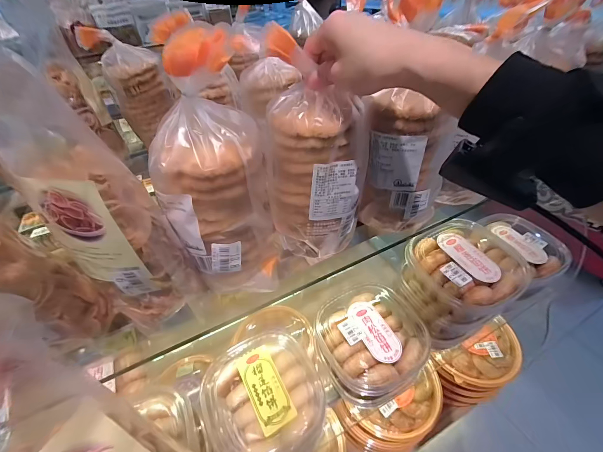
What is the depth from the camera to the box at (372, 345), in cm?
48.1
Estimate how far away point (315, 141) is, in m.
0.269
